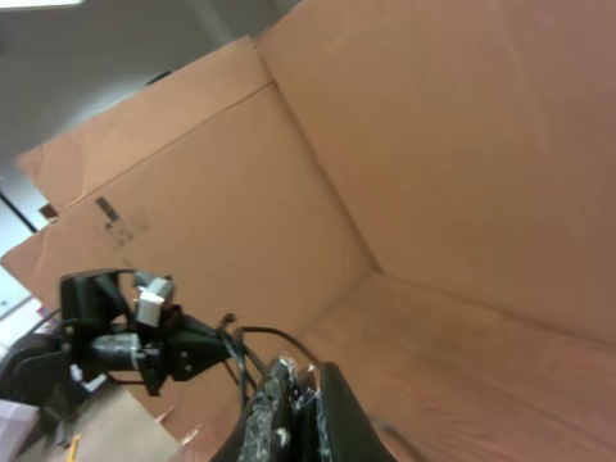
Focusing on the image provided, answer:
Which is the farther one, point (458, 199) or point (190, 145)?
point (190, 145)

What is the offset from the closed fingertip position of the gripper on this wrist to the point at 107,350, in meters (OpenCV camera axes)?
(-0.238, 0.107, 0.397)

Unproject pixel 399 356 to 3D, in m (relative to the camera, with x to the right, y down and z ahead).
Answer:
(0.218, 0.296, 0.982)

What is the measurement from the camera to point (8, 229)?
319.4 centimetres

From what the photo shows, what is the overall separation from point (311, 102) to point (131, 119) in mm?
447

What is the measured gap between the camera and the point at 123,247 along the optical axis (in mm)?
1046

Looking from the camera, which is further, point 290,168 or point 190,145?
point 290,168

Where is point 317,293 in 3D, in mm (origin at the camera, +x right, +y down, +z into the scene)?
(31, 195, 1310)

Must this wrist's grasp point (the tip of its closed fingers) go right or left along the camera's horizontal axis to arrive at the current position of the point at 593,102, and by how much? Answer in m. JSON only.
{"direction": "right", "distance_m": 0.328}

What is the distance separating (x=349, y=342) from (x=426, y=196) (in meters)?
0.49

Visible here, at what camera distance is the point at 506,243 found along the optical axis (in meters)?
0.73

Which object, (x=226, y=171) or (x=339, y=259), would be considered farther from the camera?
(x=339, y=259)

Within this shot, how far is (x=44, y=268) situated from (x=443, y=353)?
36.73 inches

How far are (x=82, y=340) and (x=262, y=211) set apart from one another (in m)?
0.74

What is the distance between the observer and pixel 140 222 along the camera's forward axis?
105.7 cm

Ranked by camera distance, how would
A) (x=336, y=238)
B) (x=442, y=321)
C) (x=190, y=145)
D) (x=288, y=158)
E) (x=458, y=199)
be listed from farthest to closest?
(x=336, y=238)
(x=288, y=158)
(x=190, y=145)
(x=442, y=321)
(x=458, y=199)

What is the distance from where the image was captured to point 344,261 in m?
1.35

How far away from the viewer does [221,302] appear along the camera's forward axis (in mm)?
1175

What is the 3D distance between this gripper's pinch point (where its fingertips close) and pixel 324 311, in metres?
1.25

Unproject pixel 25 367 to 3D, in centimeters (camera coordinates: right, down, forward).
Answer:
(-31.1, 15.0, 45.9)

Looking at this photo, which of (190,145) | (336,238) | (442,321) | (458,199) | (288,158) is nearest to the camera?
(458,199)

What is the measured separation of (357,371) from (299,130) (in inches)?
27.07

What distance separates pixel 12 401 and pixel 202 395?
773 mm

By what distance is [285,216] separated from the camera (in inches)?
48.64

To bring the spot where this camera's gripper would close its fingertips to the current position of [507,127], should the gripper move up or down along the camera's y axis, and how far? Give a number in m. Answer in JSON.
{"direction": "up", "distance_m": 0.182}

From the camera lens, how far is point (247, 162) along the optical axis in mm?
1166

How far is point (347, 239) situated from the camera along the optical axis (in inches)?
52.79
